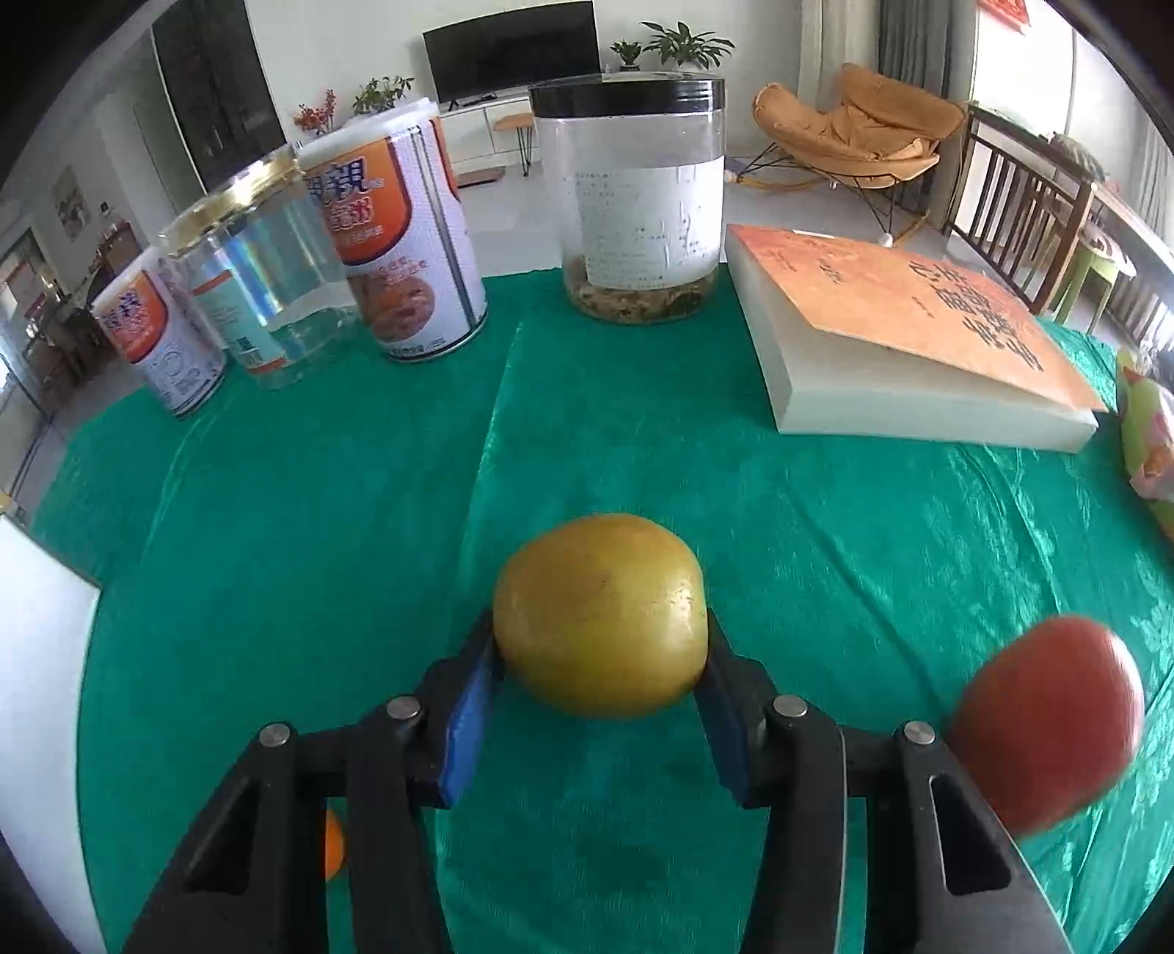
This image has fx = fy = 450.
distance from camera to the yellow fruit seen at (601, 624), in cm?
About 8.5 cm
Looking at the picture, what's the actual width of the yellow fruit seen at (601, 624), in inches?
About 1.8 in
